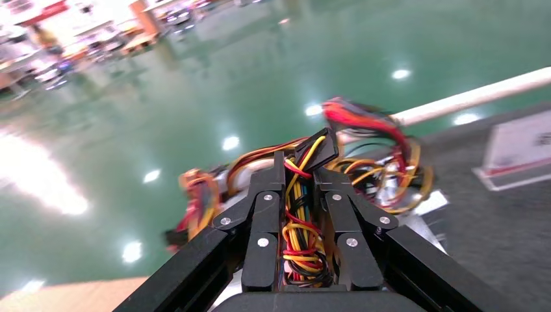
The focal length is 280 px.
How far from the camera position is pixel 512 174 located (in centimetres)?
43.6

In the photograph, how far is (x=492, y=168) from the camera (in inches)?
17.13

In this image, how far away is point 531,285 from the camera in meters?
0.331

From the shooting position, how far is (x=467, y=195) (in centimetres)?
43.9

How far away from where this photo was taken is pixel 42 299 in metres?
0.498

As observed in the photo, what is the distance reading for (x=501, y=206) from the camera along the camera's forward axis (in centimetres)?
41.1

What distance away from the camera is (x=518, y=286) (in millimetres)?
333

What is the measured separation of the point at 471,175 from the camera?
46.2 centimetres

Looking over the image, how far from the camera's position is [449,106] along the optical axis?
48.7 cm
